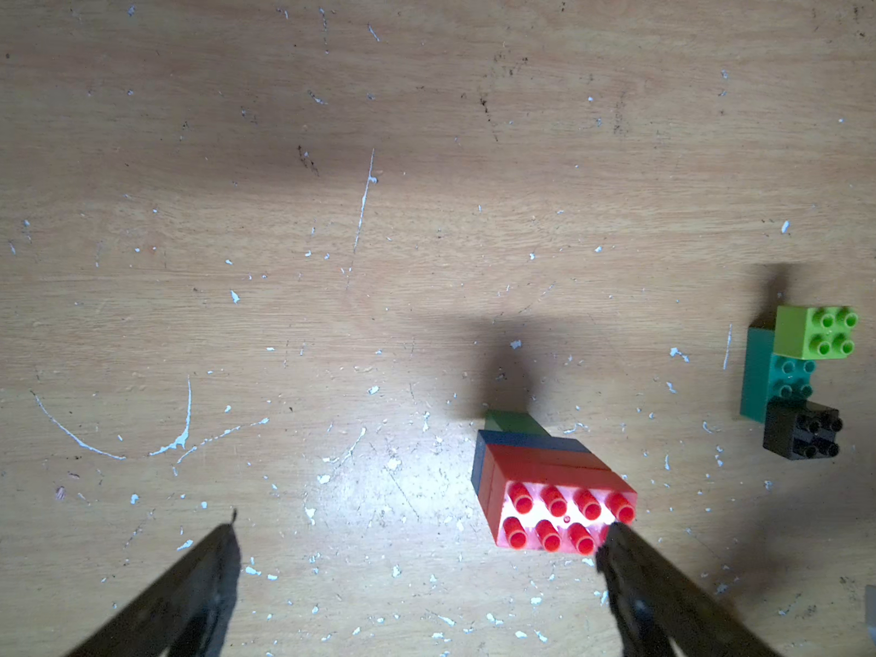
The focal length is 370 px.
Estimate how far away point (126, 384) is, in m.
0.241
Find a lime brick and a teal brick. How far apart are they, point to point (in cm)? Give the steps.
Lime brick: pixel (814, 332), depth ≈ 23.0 cm
Teal brick: pixel (778, 377), depth ≈ 25.4 cm
Offset across the image ≈ 2.9 cm
Depth offset = 25.4 - 23.0 = 2.4 cm
Straight-line distance = sqrt(offset across the image^2 + depth offset^2) = sqrt(2.9^2 + 2.4^2) = 3.8 cm
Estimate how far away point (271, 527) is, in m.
0.263
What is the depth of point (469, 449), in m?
0.265
